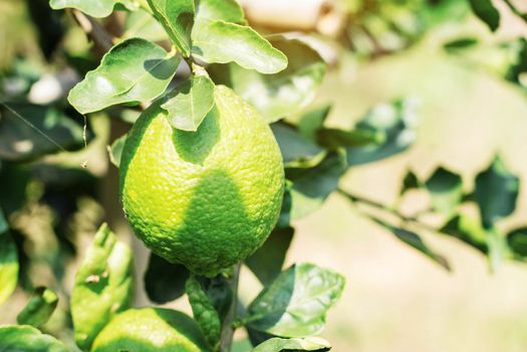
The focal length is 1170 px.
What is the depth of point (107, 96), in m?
0.436
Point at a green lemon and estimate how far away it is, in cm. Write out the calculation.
Location: (203, 184)
Opposite edges: (163, 256), (249, 106)
Size in pixels = √((249 − 163)² + (256 − 106)²) = 173 px
Physical size ≈ 6.7 cm
Depth = focal length × physical size / size in pixels = 1170 × 6.7 / 173 = 45.3 cm
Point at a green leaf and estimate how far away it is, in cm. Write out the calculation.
Location: (282, 82)
Opposite edges: (244, 99), (323, 61)
Size in pixels = √((323 − 244)² + (99 − 61)²) = 88 px
Physical size ≈ 4.1 cm
Depth = focal length × physical size / size in pixels = 1170 × 4.1 / 88 = 54.5 cm
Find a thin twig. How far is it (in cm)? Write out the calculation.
Location: (387, 210)
Opposite edges: (336, 189), (440, 231)
Size in pixels = √((440 − 336)² + (231 − 189)²) = 112 px
Physical size ≈ 6.2 cm
Depth = focal length × physical size / size in pixels = 1170 × 6.2 / 112 = 64.8 cm
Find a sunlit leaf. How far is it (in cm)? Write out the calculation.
Location: (125, 76)
Opposite edges: (69, 102), (174, 54)
Size in pixels = √((174 − 69)² + (102 − 54)²) = 115 px
Physical size ≈ 4.3 cm
Depth = focal length × physical size / size in pixels = 1170 × 4.3 / 115 = 43.7 cm
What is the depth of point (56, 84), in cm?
77.4
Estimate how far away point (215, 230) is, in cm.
44.9
